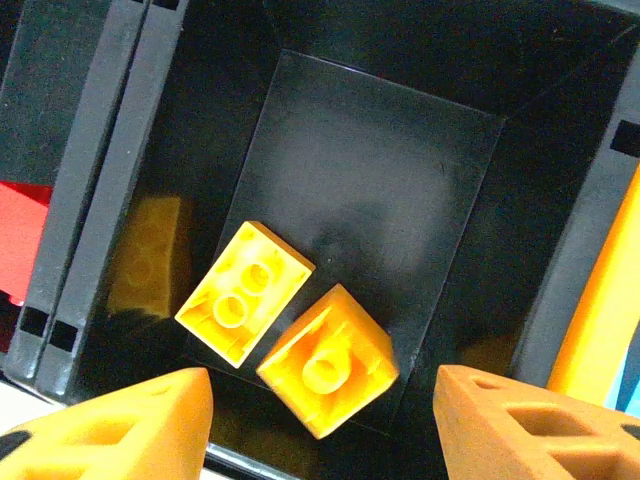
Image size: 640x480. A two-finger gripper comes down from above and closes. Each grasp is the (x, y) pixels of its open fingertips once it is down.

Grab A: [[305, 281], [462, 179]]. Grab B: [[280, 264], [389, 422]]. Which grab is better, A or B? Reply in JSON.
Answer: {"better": "B", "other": "finger_hits_object"}

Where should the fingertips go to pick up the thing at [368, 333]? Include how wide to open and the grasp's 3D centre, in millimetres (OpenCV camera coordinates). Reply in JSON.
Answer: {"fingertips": [[276, 290], [387, 408]], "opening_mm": 60, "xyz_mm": [6, 40, 147]}

